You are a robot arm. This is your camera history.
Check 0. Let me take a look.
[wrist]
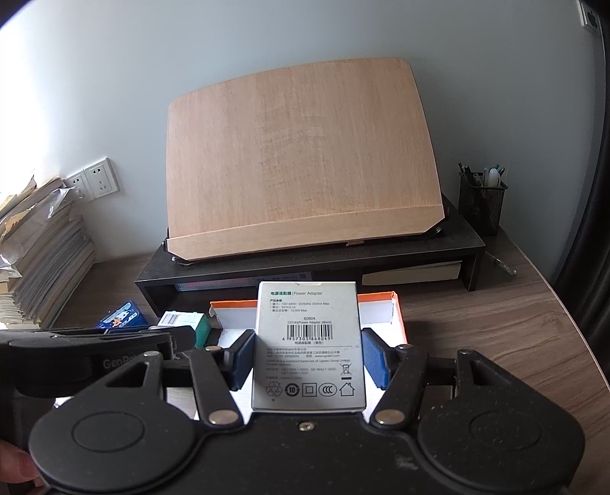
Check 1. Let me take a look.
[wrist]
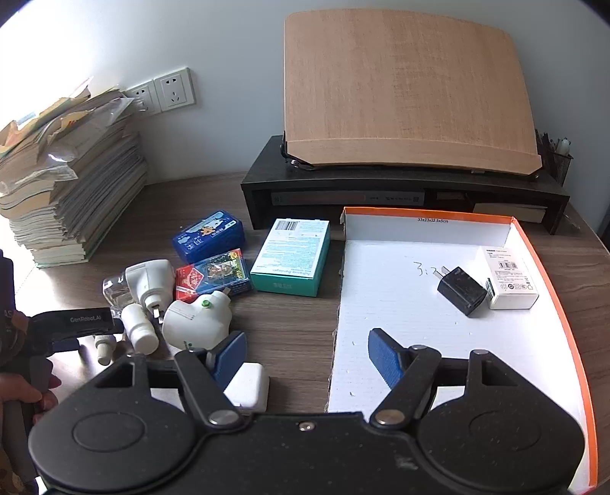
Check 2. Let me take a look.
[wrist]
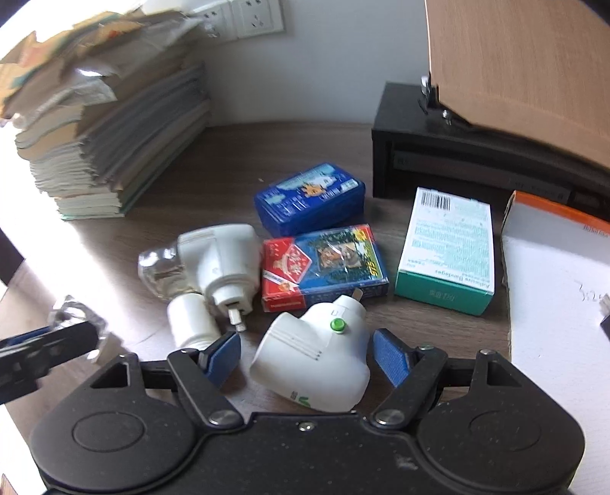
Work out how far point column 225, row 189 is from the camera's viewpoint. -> 0.320 metres
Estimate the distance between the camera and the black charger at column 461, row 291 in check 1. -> 0.250 metres
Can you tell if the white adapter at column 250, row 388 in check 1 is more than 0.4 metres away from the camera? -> No
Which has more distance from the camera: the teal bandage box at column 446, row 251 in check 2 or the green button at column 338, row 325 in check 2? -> The teal bandage box
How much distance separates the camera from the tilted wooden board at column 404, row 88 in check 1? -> 0.315 metres
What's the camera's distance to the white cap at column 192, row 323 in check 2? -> 0.166 metres
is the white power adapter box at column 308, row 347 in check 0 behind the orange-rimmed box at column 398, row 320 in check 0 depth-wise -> No
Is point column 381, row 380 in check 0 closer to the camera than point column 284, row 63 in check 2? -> Yes
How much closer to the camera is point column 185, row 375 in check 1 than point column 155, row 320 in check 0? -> 0.327 metres
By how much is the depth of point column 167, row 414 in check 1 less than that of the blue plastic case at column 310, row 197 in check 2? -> 0.178 metres
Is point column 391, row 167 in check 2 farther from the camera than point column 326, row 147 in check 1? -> No
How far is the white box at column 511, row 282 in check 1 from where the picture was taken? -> 0.241 metres
